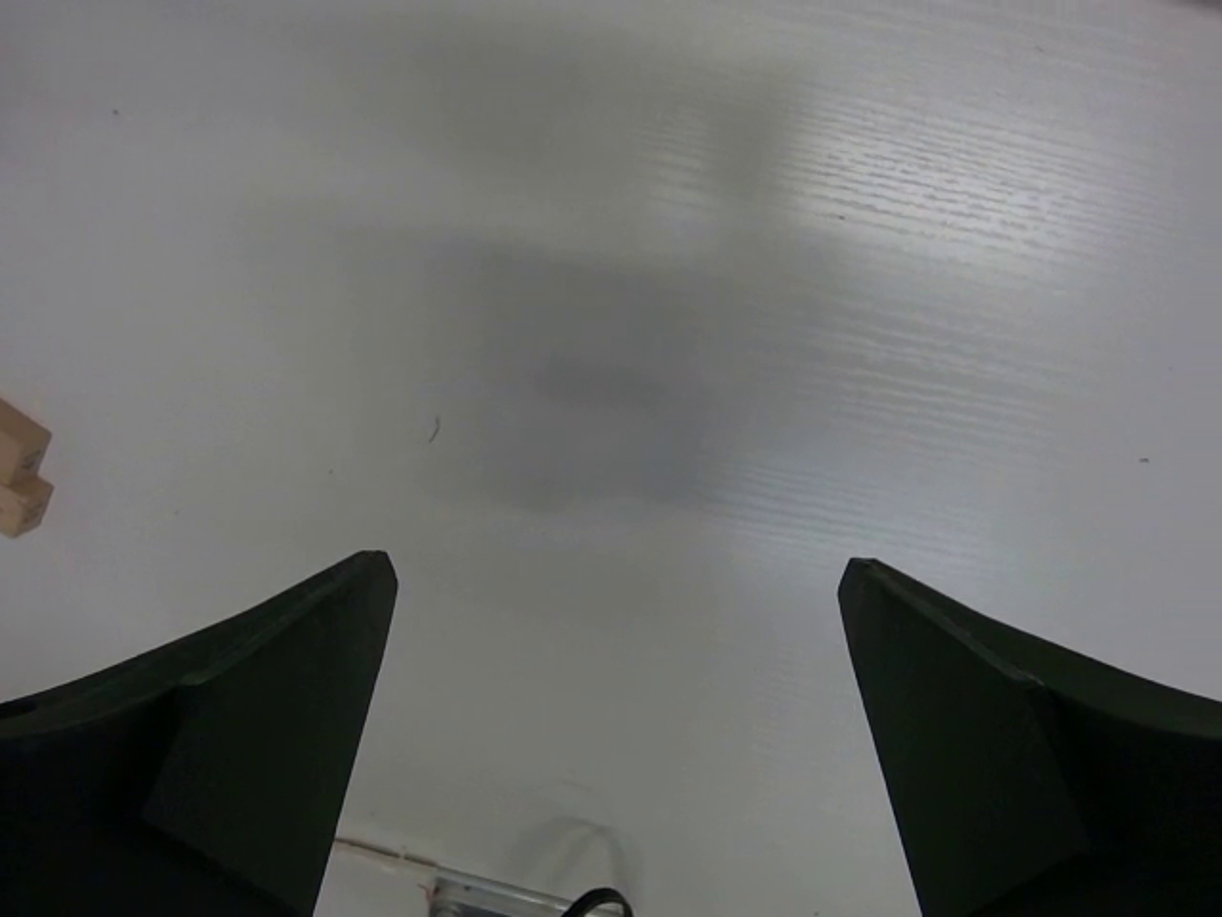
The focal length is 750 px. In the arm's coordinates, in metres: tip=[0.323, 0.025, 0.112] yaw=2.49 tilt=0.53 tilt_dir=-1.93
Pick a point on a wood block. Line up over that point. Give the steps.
Wood block: at (23, 501)
Going straight down, the gripper lands at: (673, 405)
Error right in the image ≈ -0.274 m
Error up in the image ≈ -0.049 m
Image right, in the arm's axes = (cos(yaw), sin(yaw)) = (cos(2.49), sin(2.49)) = (-0.795, 0.606)
Image up, in the arm's axes = (-sin(yaw), cos(yaw)) = (-0.606, -0.795)
Move = error right × image right + error up × image up = -0.274 × (-0.795, 0.606) + (-0.049) × (-0.606, -0.795) = (0.248, -0.127) m
New position = tip + move = (0.323, 0.025) + (0.248, -0.127) = (0.571, -0.102) m
Length of the move = √(0.248² + (-0.127)²) = 0.279 m
Lined up before moving (within 0.02 m)? 0.279 ≥ 0.02, so no
